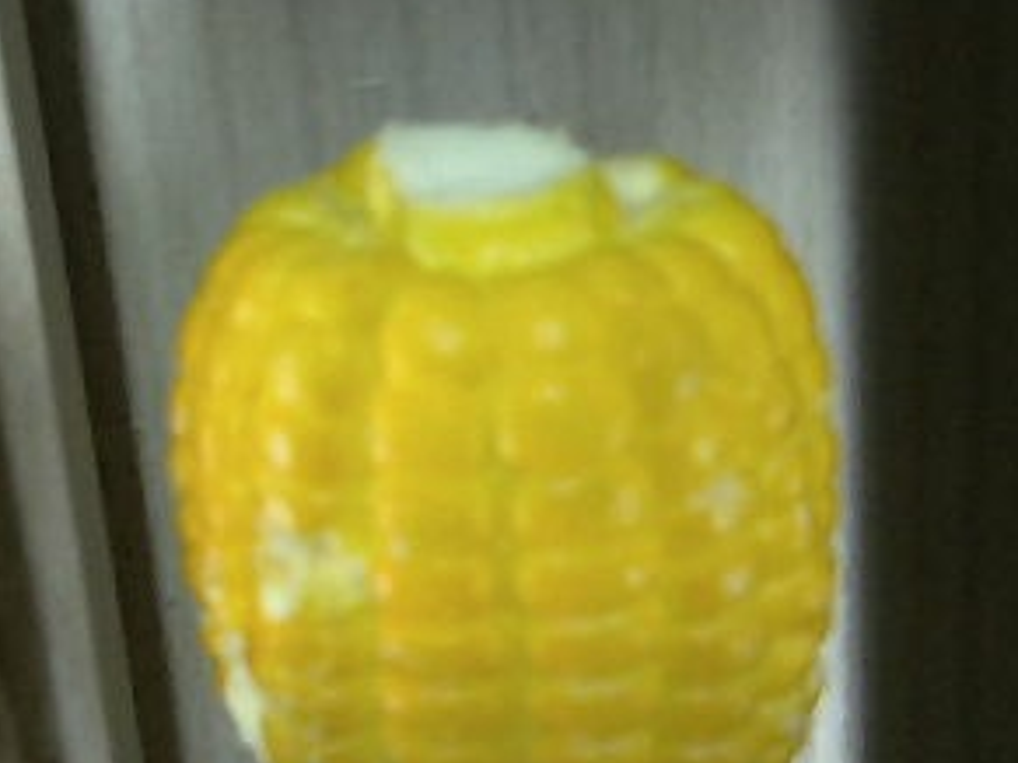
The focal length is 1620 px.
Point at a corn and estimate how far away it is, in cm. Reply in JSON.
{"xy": [505, 561], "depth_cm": 10.2}
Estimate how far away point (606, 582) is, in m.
0.10
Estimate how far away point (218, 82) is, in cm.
16.4
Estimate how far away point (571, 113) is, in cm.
17.0
